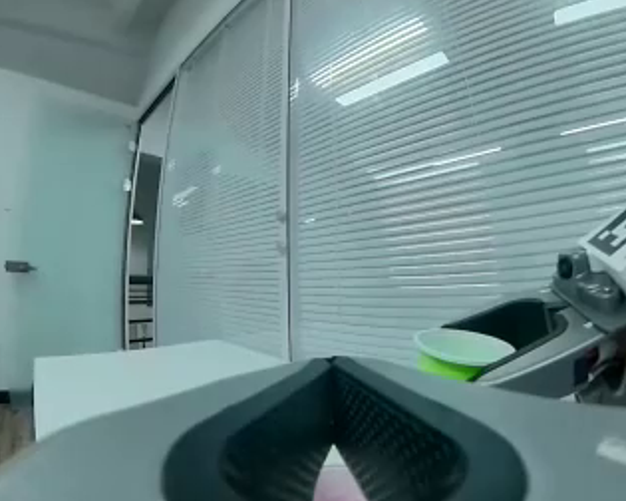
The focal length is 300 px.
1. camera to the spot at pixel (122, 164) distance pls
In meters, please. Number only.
2.358
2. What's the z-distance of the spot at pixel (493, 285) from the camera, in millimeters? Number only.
527
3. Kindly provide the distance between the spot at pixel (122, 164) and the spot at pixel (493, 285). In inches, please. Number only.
113.7
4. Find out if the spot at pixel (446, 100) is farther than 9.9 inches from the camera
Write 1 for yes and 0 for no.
1
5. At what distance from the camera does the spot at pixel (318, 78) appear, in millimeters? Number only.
857
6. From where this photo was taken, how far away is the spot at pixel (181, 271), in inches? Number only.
55.6
